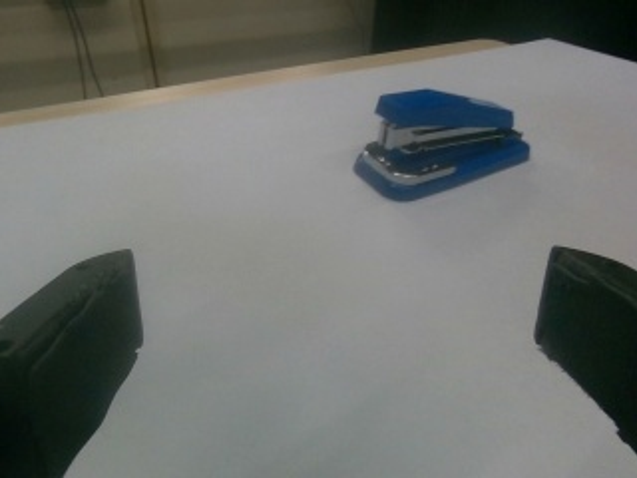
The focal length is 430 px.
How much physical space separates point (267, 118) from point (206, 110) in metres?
0.058

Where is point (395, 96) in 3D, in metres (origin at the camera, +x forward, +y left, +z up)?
(0.274, -0.048, 0.090)

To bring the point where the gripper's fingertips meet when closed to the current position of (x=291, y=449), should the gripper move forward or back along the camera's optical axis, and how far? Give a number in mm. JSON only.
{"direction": "forward", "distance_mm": 43}

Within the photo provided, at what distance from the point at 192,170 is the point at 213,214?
57 millimetres

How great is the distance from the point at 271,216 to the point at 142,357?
11.7cm

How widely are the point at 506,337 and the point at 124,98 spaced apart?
443mm

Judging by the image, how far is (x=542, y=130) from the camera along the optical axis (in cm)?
38.2

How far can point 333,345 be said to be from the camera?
0.193 meters

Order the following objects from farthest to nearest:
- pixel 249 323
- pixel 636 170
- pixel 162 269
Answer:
1. pixel 636 170
2. pixel 162 269
3. pixel 249 323

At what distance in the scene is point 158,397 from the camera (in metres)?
0.168

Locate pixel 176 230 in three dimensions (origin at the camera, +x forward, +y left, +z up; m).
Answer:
(0.251, 0.084, 0.005)

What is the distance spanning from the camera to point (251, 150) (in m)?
0.330

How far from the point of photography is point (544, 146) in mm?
357

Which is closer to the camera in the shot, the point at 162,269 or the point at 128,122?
the point at 162,269

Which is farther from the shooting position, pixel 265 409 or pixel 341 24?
pixel 341 24

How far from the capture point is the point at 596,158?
345 millimetres

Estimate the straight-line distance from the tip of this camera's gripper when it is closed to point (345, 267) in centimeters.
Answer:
12.0

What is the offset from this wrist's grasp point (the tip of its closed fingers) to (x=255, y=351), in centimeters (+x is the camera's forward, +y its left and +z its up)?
(7.4, 3.1, -4.2)

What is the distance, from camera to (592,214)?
0.285m

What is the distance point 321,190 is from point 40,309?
0.235 metres

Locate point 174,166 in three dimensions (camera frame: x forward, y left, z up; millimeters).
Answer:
(307, 105, 53)

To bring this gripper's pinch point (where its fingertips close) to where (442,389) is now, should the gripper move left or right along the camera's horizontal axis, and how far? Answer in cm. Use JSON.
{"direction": "right", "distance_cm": 4.7}

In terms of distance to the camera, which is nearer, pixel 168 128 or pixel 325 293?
pixel 325 293

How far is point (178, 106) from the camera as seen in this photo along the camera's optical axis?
384mm

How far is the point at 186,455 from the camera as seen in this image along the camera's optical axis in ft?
0.498

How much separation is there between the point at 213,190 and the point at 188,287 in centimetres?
9.0

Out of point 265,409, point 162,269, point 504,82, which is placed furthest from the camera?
point 504,82
